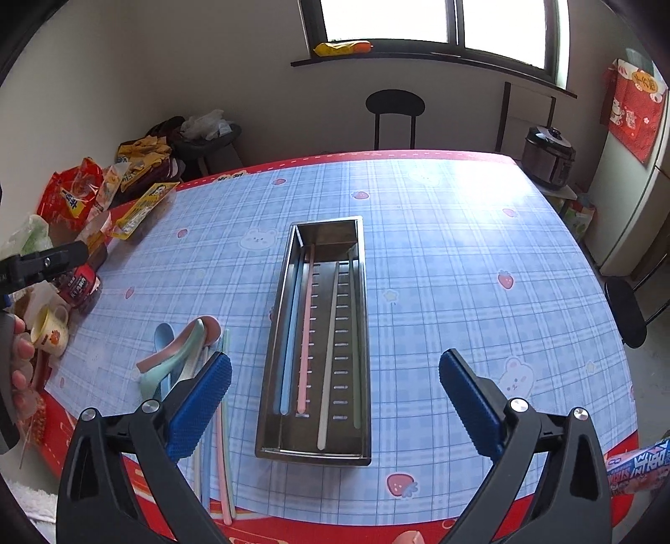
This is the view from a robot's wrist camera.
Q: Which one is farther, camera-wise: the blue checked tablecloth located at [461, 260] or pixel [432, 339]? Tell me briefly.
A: The blue checked tablecloth located at [461, 260], I'd say.
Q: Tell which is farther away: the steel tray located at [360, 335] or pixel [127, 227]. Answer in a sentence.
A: I think pixel [127, 227].
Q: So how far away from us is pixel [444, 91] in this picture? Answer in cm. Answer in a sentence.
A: I'd estimate 90.0 centimetres.
